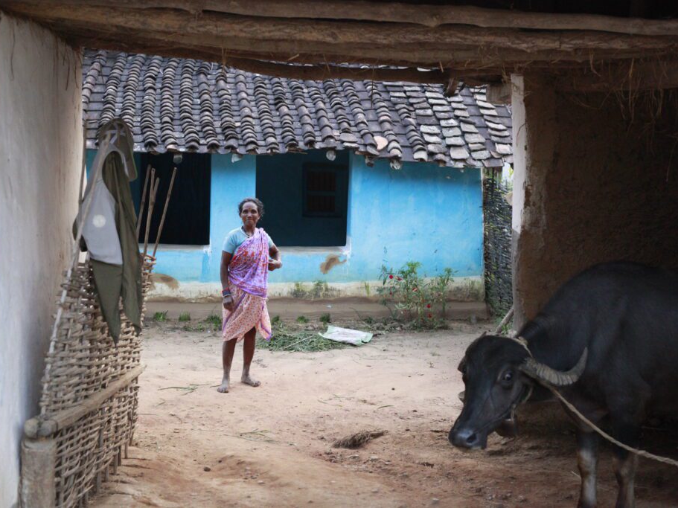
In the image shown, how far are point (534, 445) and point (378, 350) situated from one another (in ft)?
13.3

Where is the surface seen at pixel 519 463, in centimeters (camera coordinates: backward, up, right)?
(-541, -147, 126)

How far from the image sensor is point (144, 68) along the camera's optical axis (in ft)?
41.0

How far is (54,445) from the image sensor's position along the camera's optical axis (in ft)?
12.1

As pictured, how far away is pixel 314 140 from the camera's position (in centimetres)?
1058

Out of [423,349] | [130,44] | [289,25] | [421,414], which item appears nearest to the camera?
[289,25]

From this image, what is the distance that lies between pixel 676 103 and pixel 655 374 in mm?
2224

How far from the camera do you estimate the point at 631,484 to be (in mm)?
4298

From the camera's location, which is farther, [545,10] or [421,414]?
[421,414]

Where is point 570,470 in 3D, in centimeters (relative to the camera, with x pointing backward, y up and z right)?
(-523, -146, 156)

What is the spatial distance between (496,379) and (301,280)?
7558mm

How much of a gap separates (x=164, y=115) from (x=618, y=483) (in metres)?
8.23

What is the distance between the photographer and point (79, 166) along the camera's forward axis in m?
5.11

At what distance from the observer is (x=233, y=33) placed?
392cm

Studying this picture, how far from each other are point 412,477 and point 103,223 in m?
2.67

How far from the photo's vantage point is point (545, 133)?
213 inches

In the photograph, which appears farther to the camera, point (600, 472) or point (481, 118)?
point (481, 118)

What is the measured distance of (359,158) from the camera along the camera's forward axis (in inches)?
452

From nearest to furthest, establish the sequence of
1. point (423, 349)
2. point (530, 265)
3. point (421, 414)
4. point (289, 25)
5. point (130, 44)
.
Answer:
point (289, 25)
point (130, 44)
point (530, 265)
point (421, 414)
point (423, 349)

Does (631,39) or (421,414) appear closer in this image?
(631,39)

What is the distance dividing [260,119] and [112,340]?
23.5 ft

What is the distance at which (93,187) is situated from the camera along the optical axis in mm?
4036

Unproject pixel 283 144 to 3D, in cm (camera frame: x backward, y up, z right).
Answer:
(-1060, 150, -77)
